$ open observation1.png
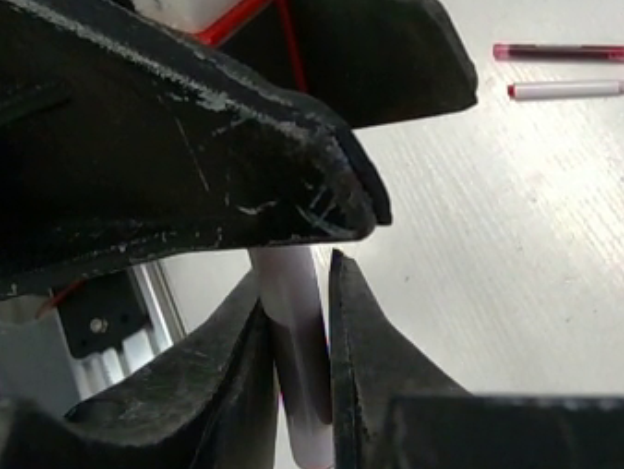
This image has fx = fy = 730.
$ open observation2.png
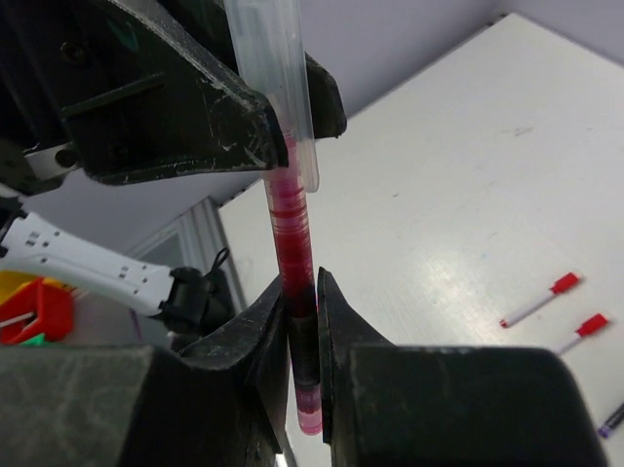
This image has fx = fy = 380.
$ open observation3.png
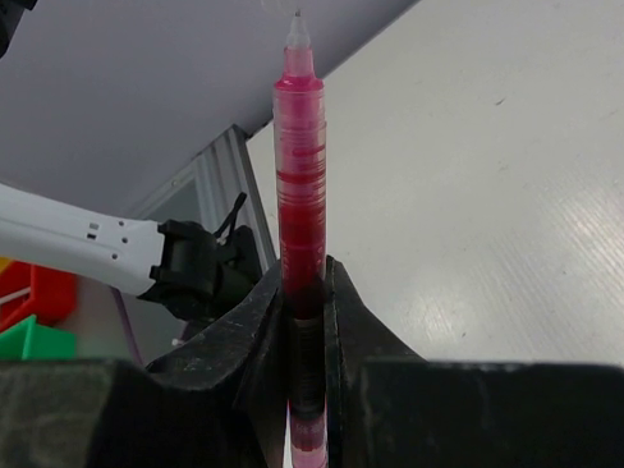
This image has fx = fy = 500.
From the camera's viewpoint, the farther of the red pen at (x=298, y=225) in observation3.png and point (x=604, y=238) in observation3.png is point (x=604, y=238) in observation3.png.
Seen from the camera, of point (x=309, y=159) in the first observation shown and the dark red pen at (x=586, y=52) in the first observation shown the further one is the dark red pen at (x=586, y=52) in the first observation shown.
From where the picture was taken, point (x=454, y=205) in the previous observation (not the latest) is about 0.580 metres away.
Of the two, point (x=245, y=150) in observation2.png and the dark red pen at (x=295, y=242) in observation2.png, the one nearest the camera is point (x=245, y=150) in observation2.png.
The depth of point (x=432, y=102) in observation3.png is 0.562 metres.
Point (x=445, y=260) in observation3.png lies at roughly 0.481 metres from the camera.
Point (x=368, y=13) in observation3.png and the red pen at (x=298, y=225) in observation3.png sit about 0.671 metres from each other.
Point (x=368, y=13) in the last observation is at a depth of 0.686 metres.
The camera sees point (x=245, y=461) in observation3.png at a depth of 0.063 metres.
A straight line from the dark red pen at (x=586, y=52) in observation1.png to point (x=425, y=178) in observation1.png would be 0.136 metres long.
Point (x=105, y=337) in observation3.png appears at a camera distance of 0.763 metres.
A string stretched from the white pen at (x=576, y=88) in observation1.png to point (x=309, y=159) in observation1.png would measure 0.446 metres.
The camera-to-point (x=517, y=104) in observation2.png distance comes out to 0.619 metres.
